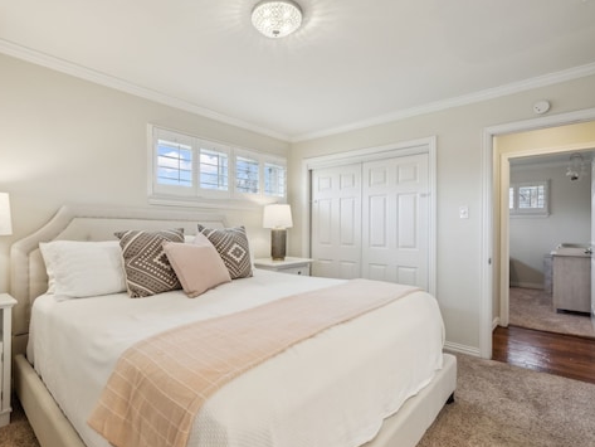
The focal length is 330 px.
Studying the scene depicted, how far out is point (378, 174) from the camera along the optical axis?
157 inches

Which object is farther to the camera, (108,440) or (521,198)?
(521,198)

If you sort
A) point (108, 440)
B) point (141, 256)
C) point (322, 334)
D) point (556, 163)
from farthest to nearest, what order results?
point (556, 163), point (141, 256), point (322, 334), point (108, 440)

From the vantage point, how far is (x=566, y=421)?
2.16m

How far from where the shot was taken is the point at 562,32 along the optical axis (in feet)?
7.68

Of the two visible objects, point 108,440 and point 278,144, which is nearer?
point 108,440

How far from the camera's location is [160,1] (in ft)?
6.08

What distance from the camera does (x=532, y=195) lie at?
22.3 ft

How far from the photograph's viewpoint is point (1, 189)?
2124 millimetres

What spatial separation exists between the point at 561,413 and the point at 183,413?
2525 millimetres

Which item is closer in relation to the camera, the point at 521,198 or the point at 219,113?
the point at 219,113

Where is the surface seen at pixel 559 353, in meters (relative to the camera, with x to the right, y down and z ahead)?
(2.46, 1.24, 3.36)

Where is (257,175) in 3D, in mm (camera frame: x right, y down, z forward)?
(-519, -585, 4130)

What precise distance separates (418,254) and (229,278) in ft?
7.08

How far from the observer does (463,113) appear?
3.36 metres

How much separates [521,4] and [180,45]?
6.80 feet

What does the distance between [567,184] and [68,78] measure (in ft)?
25.2

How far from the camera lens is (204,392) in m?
0.89

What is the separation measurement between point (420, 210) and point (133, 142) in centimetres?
292

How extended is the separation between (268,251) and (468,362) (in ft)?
7.92

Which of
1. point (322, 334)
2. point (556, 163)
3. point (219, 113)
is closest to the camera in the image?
point (322, 334)

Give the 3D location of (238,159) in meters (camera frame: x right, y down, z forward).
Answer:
(-0.71, -0.74, 3.87)

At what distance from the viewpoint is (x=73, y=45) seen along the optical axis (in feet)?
7.30
